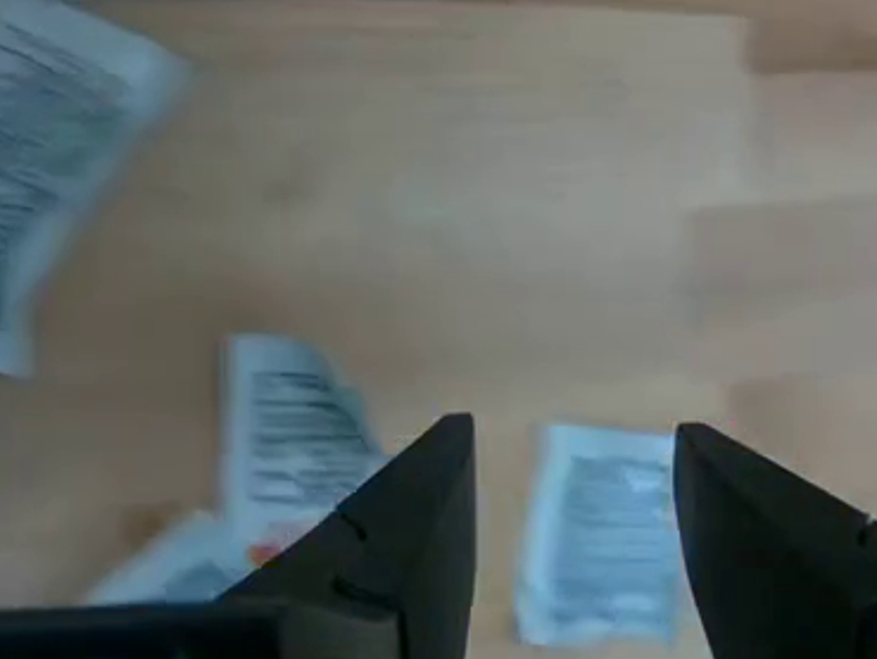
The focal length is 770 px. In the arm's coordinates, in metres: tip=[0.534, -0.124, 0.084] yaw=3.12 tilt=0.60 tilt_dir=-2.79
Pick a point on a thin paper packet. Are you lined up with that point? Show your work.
Thin paper packet: at (51, 89)
Where the gripper would land if it went straight down: (422, 382)
Error right in the picture ≈ -0.060 m
Error up in the picture ≈ 0.053 m
Picture right, in the arm's axes = (cos(yaw), sin(yaw)) = (cos(3.12), sin(3.12)) = (-1.000, 0.022)
Picture up, in the arm's axes = (-sin(yaw), cos(yaw)) = (-0.022, -1.000)
Move = error right · picture right + error up · picture up = -0.060 · (-1.000, 0.022) + 0.053 · (-0.022, -1.000) = (0.059, -0.054) m
Goal = tip + move = (0.534, -0.124) + (0.059, -0.054) = (0.593, -0.178) m
Distance to move = √(0.059² + (-0.054)²) = 0.080 m
Lined up (within 0.02 m)? 0.080 ≥ 0.02, so no
